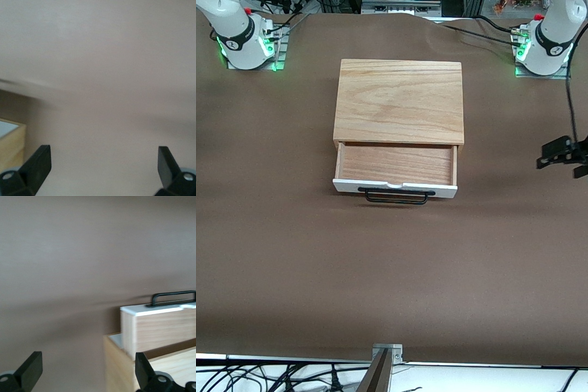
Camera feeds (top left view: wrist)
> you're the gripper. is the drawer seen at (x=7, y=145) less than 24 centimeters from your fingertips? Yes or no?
no
